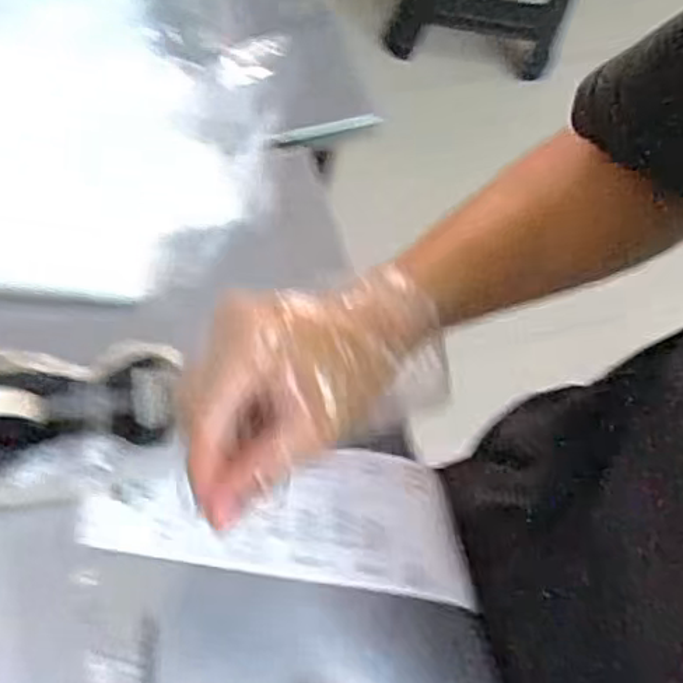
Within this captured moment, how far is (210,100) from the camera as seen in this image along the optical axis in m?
0.577

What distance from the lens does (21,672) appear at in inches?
47.11

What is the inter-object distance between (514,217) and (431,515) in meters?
0.200

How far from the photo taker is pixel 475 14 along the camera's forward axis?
5.164 feet

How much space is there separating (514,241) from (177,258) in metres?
0.240

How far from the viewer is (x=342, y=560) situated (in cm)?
50.8

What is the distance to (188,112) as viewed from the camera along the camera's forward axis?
1.913 feet

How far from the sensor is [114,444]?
449 millimetres

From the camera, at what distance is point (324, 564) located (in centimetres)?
50.6

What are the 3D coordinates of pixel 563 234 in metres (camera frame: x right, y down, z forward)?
(0.112, -0.059, 0.429)

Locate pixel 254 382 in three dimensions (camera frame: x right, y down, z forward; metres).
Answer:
(-0.039, 0.015, 0.344)

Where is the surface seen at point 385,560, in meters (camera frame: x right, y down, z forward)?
(0.021, 0.124, 0.509)

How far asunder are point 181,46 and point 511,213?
0.339m

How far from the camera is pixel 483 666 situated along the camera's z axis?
0.509 meters

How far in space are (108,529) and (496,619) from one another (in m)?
0.233

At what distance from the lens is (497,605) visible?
515mm

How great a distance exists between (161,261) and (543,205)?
261 millimetres
